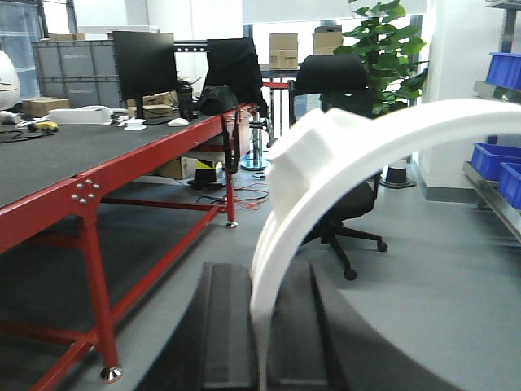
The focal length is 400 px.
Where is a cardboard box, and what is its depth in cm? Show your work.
Location: (282, 44)
Edge pixels: (283, 33), (283, 68)
Span in pixels = 68 - 33 = 35 px
Actual span ≈ 27.2 cm
Depth = focal length * actual span / span in pixels = 400 * 27.2 / 35 = 310.9 cm
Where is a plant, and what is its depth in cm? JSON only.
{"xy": [386, 46], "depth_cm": 310.6}
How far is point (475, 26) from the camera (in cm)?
250.3
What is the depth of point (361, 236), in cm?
226.6
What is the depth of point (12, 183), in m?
1.226
